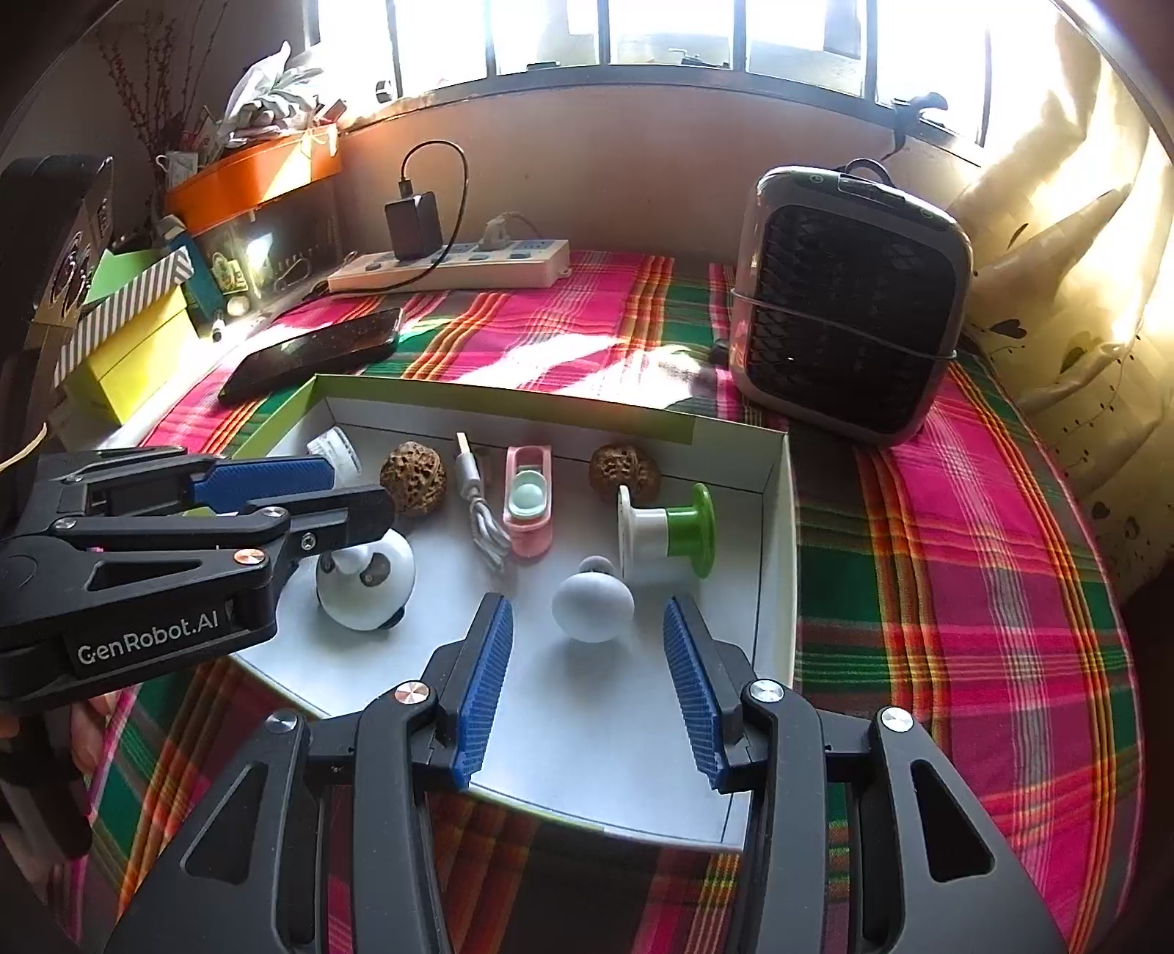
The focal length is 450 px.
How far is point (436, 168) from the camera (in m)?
0.437
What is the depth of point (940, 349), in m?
0.152
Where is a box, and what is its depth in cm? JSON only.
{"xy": [588, 743], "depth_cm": 12.3}
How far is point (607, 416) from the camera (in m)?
0.183
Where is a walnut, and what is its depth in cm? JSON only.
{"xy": [613, 465], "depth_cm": 17.0}
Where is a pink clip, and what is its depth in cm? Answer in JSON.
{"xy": [527, 521], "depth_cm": 15.7}
